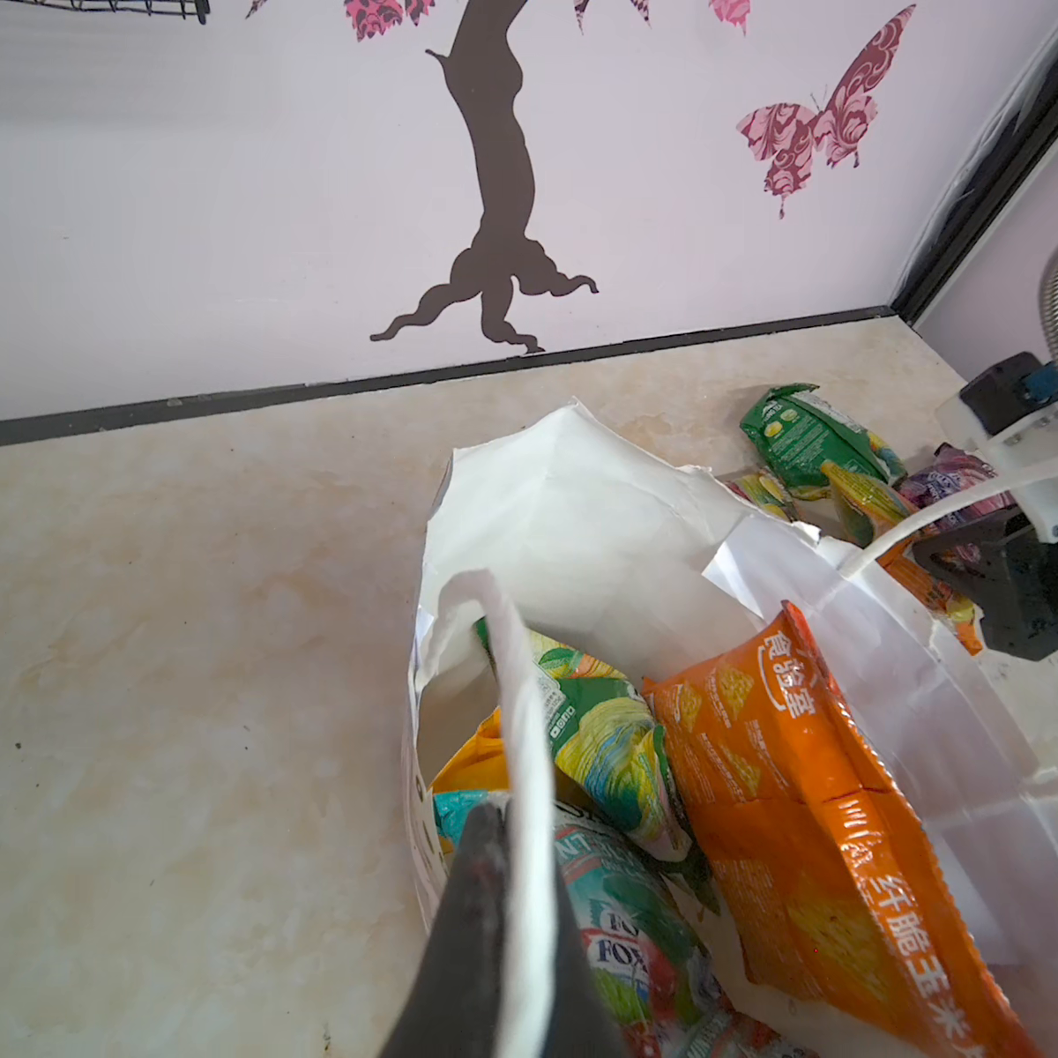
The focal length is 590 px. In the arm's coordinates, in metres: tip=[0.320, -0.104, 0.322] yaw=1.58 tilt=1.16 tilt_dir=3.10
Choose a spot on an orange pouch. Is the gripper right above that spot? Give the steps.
Orange pouch: pixel (787, 778)
Going straight down, the gripper lands at: (437, 976)
Offset right in the image ≈ 0.114 m
Offset up in the image ≈ 0.042 m
Image right, in the arm's axes = (cos(yaw), sin(yaw)) = (cos(1.58), sin(1.58)) = (-0.009, 1.000)
Image up, in the arm's axes = (-sin(yaw), cos(yaw)) = (-1.000, -0.009)
Move = offset right * image right + offset up * image up = 0.114 * (-0.009, 1.000) + 0.042 * (-1.000, -0.009) = (-0.043, 0.114) m
New position = tip + move = (0.320, -0.104) + (-0.043, 0.114) = (0.277, 0.010) m
Distance to move = sqrt((-0.043)^2 + 0.114^2) = 0.122 m
Lined up (within 0.02 m)? 0.122 >= 0.02, so no
